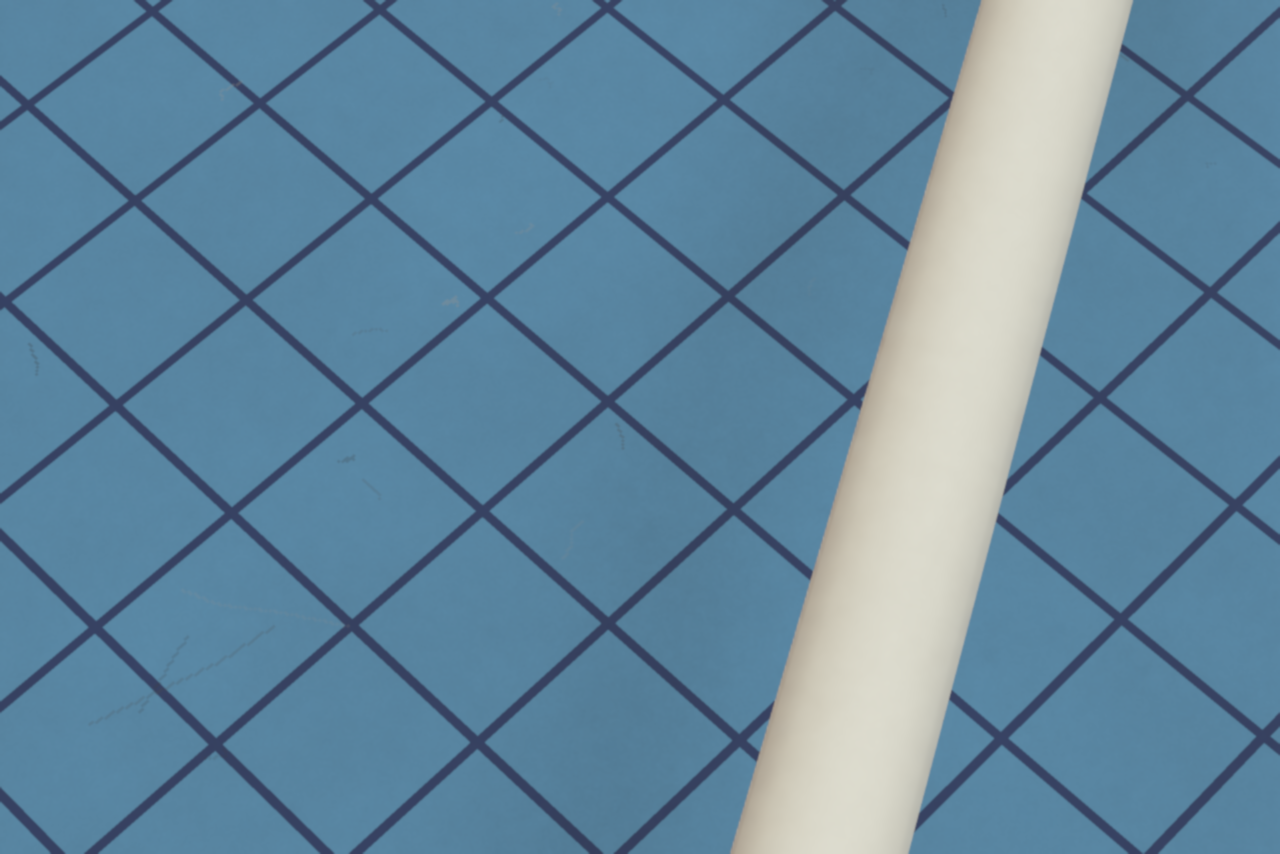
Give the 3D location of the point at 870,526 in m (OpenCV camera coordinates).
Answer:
(0.025, 0.011, 0.319)

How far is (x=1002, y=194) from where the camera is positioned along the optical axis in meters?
0.34

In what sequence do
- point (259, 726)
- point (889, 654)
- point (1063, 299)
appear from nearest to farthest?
point (889, 654)
point (259, 726)
point (1063, 299)

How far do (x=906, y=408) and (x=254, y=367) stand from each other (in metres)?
0.27

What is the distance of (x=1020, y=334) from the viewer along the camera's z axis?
0.33m

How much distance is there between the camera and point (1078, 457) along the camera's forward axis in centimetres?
56.9

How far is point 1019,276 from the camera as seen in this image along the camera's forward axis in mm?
335

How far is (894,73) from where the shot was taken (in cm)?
61.4

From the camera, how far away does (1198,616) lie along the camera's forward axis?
1.814 feet

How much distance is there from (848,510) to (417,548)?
0.25 metres

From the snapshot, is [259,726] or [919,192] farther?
[919,192]

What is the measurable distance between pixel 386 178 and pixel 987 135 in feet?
0.90

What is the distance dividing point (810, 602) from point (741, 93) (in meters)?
0.30

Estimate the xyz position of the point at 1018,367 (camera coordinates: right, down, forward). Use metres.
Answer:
(0.042, -0.007, 0.332)

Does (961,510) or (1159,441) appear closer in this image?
(961,510)

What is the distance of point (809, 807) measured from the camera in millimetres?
303

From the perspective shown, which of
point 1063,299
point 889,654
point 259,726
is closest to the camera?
point 889,654

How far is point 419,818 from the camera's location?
1.751 ft

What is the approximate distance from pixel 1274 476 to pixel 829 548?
265 mm

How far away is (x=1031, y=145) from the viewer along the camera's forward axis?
34.3 cm

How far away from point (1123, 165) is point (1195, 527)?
0.271 ft

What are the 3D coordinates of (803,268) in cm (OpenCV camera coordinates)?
(3.2, -3.1, 59.1)
